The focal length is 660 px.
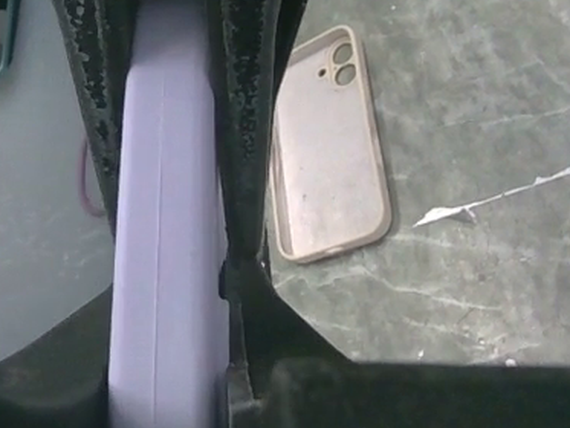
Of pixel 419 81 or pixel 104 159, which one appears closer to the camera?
pixel 104 159

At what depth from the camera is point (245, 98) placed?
93mm

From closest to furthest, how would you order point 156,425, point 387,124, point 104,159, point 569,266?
point 156,425
point 104,159
point 569,266
point 387,124

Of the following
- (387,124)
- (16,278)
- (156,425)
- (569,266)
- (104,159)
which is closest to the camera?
(156,425)

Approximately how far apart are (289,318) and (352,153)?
1.059 feet

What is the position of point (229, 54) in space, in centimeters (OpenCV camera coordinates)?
(-0.8, -2.2, 8.9)

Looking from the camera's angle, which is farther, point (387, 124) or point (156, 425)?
point (387, 124)

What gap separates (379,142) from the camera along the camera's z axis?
0.407m

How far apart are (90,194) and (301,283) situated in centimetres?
24.5

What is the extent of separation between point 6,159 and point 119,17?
65.8 centimetres

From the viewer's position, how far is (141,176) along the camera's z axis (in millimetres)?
83

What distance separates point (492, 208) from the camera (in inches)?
13.92

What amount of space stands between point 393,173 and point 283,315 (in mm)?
305

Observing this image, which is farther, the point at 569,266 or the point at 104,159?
the point at 569,266

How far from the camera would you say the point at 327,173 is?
0.421 m

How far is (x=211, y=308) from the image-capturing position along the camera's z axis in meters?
0.077

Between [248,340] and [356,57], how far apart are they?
0.366m

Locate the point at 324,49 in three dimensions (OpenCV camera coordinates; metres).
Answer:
(0.026, -0.113, 0.454)

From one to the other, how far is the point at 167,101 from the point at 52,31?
0.695 m

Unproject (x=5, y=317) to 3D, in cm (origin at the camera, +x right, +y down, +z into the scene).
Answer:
(-25.8, 9.5, 59.5)

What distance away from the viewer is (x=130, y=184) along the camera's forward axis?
8.2 centimetres

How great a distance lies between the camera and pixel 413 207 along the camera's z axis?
1.252ft

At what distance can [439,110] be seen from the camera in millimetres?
389
